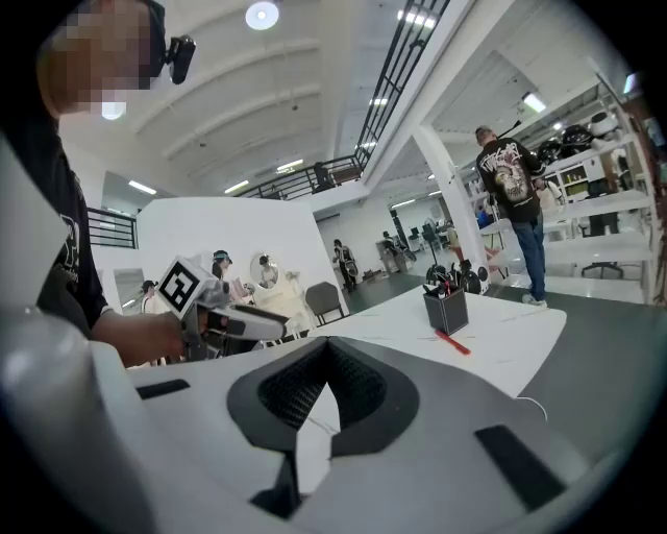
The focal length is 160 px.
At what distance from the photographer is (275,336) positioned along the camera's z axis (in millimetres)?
202

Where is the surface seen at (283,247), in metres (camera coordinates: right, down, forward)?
(-0.753, -0.247, 2.480)

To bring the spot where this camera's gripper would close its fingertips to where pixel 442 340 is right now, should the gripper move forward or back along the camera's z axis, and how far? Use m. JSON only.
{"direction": "forward", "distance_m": 0.254}

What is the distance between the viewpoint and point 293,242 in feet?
8.223

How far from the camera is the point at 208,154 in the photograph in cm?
413.7

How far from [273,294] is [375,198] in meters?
4.167

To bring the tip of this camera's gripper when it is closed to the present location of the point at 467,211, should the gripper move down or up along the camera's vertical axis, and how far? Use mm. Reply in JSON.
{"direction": "up", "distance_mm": 729}

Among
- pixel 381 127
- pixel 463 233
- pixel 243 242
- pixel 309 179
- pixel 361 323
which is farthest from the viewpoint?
pixel 309 179

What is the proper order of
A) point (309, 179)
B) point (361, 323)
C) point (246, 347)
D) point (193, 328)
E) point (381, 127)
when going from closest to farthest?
point (193, 328) < point (246, 347) < point (361, 323) < point (381, 127) < point (309, 179)

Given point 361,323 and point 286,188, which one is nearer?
point 361,323

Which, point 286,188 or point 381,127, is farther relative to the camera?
point 286,188

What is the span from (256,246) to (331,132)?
5.095m

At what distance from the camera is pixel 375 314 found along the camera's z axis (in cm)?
72.0

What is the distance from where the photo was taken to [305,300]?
80.82 inches

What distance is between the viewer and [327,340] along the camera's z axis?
0.102 m

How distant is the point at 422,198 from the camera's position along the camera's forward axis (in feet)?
15.041

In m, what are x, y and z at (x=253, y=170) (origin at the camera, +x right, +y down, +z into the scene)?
(-3.538, -4.264, 6.237)

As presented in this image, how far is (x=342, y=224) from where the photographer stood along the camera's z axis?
469.7 cm

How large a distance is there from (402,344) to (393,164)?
3.337 metres

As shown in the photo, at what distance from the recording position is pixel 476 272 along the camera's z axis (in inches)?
55.78

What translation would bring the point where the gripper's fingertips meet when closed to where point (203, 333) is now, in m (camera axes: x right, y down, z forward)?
(-0.183, 0.052, 0.080)

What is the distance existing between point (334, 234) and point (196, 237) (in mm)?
3478

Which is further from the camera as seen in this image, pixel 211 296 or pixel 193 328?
pixel 211 296

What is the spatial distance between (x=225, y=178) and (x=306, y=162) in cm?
381.4

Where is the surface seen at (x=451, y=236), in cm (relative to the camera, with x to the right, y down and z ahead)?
(402.5, -88.8, 444.3)

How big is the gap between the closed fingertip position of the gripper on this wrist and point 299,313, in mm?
2157

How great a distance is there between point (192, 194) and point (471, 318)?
8787 mm
